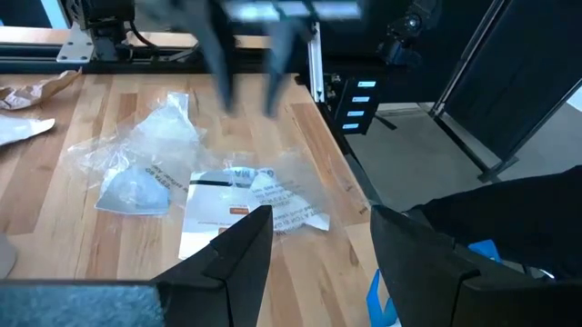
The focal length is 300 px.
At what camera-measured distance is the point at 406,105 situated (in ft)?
6.96

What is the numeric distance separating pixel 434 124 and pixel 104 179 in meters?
2.09

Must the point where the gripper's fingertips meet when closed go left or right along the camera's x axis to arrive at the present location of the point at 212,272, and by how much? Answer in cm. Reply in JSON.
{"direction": "left", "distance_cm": 2.6}

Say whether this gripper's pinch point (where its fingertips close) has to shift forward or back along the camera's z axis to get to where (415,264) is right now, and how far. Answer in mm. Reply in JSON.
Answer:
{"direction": "back", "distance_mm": 36}

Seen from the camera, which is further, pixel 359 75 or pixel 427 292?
pixel 359 75

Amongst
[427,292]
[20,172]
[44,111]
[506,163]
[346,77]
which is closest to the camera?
[427,292]

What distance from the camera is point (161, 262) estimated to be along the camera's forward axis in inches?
12.42

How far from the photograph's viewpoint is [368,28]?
66.7 cm

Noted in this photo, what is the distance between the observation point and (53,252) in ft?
1.00

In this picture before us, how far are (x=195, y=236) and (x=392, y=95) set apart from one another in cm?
195.3

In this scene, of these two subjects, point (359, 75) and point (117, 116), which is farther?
point (359, 75)

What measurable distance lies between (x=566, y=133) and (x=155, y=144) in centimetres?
279.4

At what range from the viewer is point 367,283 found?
0.34m

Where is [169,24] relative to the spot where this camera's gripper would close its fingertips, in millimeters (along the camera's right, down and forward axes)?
(-109, -132, 124)

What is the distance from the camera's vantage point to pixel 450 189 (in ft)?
5.35

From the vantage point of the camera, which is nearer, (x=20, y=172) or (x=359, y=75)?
(x=20, y=172)

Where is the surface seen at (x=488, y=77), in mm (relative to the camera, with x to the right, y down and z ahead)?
(1198, -540, 1784)

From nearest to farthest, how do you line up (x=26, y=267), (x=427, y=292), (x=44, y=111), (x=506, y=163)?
(x=427, y=292) < (x=26, y=267) < (x=44, y=111) < (x=506, y=163)

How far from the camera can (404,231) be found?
0.08 meters

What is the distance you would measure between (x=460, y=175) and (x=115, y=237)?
1834mm

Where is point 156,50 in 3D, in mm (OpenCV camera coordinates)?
(-266, -226, 571)

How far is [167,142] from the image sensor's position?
0.43 meters

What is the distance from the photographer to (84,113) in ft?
1.49

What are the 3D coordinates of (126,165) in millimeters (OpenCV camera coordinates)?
(-215, 0, 379)

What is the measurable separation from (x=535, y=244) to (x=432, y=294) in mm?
726

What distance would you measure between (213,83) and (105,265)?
37.3 cm

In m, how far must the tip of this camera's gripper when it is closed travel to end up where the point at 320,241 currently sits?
0.27
